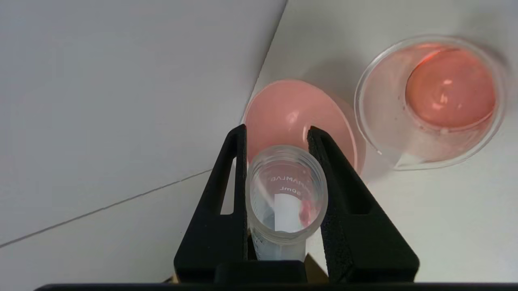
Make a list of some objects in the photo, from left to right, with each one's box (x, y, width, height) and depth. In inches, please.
pink cup: [244, 80, 117, 92]; 12.7 in
clear plastic beaker: [355, 36, 150, 134]; 9.7 in

